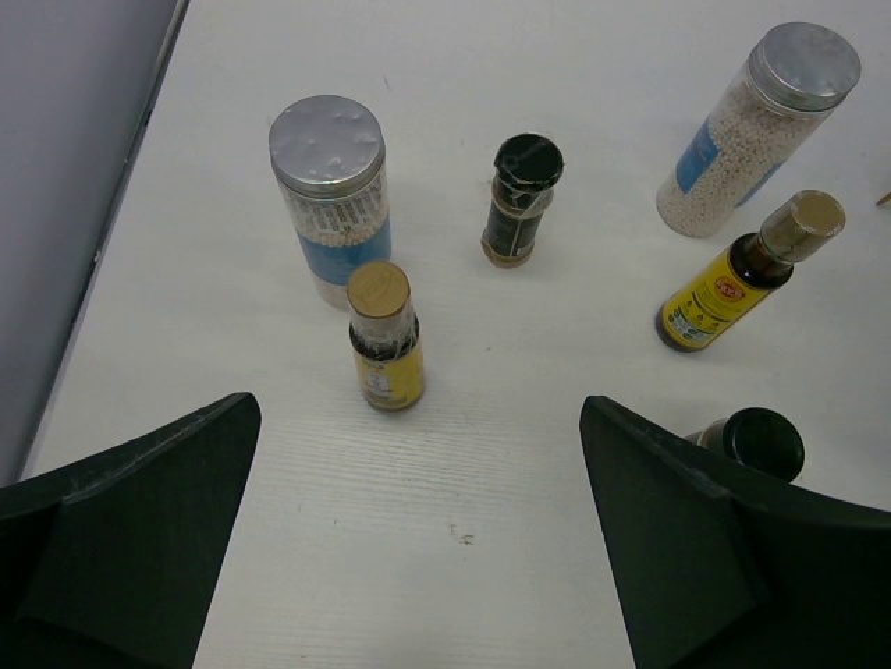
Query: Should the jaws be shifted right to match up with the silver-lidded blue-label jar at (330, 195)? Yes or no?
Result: No.
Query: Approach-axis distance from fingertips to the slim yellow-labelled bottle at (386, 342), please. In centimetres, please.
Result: 8.7 cm.
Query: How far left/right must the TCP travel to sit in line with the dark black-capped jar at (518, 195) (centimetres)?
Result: Right 5.2 cm.
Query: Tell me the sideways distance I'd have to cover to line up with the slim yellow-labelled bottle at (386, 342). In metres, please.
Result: Left 0.021 m.
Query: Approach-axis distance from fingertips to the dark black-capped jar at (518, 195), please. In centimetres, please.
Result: 19.5 cm.
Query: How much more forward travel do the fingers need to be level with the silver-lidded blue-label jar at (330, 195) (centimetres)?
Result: 14.5 cm.
